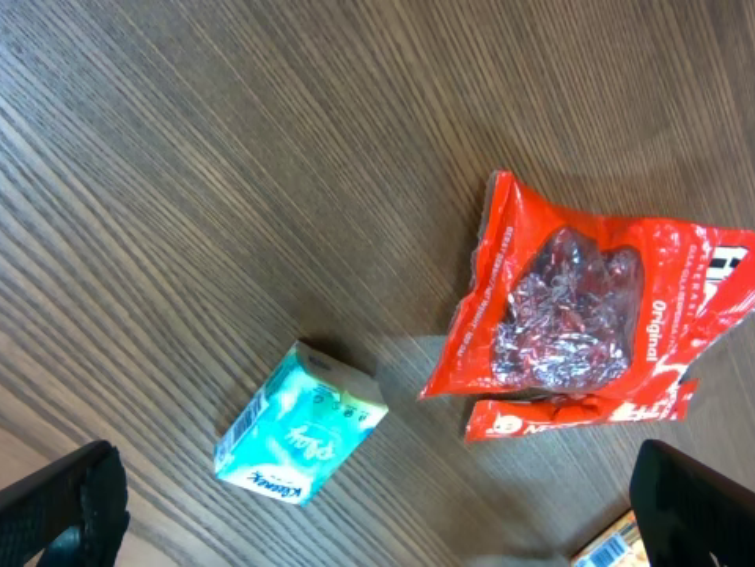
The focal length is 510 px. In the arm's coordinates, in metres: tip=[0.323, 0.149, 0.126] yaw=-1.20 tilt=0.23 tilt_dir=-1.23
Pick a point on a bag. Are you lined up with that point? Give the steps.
Bag: at (607, 293)
Spot straight below the gripper: (302, 220)
Error right in the picture ≈ 0.131 m
Error up in the picture ≈ -0.030 m
Picture right, in the arm's axes = (cos(yaw), sin(yaw)) = (cos(-1.20), sin(-1.20)) = (0.362, -0.932)
Picture up, in the arm's axes = (-sin(yaw), cos(yaw)) = (0.932, 0.362)
Move = error right × picture right + error up × picture up = 0.131 × (0.362, -0.932) + (-0.030) × (0.932, 0.362) = (0.019, -0.133) m
Goal = tip + move = (0.323, 0.149) + (0.019, -0.133) = (0.342, 0.016) m
Length of the move = √(0.019² + (-0.133)²) = 0.134 m
Lined up (within 0.02 m)? 0.134 ≥ 0.02, so no
